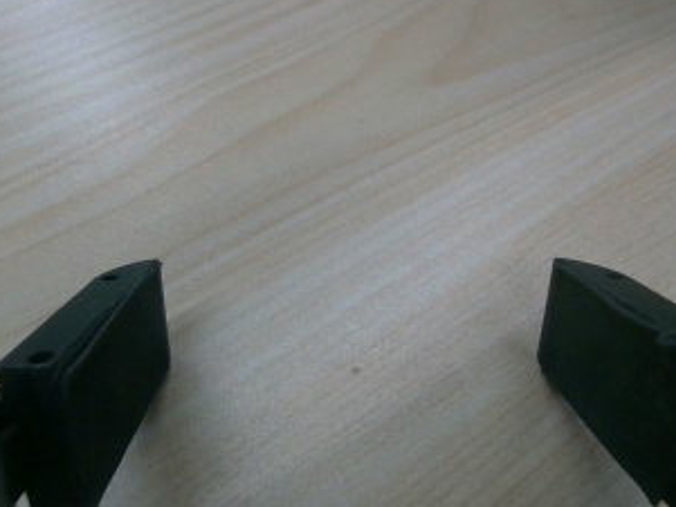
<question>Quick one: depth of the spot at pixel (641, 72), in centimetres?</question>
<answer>15.8 cm</answer>
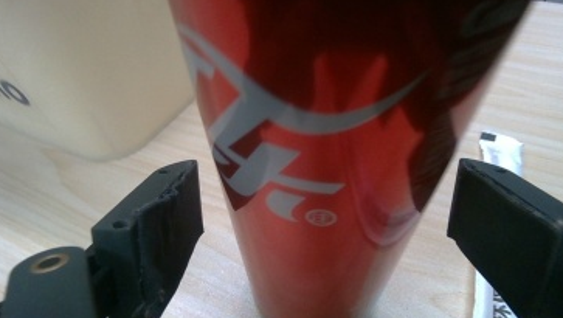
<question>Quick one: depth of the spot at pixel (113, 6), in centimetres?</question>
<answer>15.5 cm</answer>
